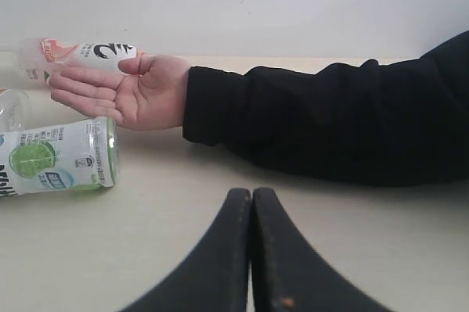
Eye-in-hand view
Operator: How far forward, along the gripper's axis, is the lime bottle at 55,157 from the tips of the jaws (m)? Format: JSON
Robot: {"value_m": 0.212}
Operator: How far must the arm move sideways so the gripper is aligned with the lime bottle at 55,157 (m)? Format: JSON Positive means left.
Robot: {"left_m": 0.172}
